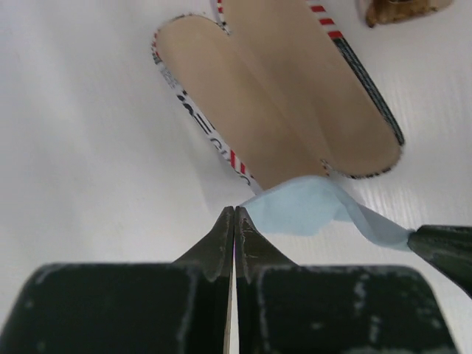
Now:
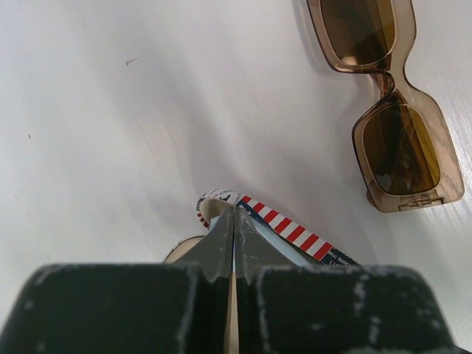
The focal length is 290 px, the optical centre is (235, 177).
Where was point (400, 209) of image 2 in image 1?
[394, 20]
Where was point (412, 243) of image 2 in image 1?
[394, 68]
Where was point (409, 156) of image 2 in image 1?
out of view
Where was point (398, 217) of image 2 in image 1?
[387, 41]
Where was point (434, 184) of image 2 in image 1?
out of view
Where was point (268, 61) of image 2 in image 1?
out of view
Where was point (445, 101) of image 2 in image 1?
out of view
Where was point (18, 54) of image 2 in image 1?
out of view
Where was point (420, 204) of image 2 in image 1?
[413, 13]
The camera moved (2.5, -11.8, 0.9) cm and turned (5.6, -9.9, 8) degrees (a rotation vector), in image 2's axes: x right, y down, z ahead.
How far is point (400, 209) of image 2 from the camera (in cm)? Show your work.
Match in image 1: (394, 20)
Lens distortion: small
Without the rotation = (394, 20) rotated by (-5.6, 9.9, -8) degrees = (431, 15)
Shift in y = 15 - 209 = -194 px
Pixels from centre = 15 - 177 = -162 px
Depth = (focal length * move down - pixels from centre * move ahead) / shift = (290 * (-11.8) - (-162) * 0.9) / (-194) = (-3422 - (-145.8)) / (-194) = -3276.2 / (-194) = 16.9 cm
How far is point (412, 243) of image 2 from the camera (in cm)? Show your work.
Match in image 1: (394, 68)
Lens distortion: small
Without the rotation = (394, 68) rotated by (-5.6, 9.9, -8) degrees = (442, 63)
Shift in y = 63 - 243 = -180 px
Pixels from centre = 63 - 177 = -114 px
Depth = (focal length * move down - pixels from centre * move ahead) / shift = (290 * (-11.8) - (-114) * 0.9) / (-180) = (-3422 - (-102.6)) / (-180) = -3319.4 / (-180) = 18.4 cm
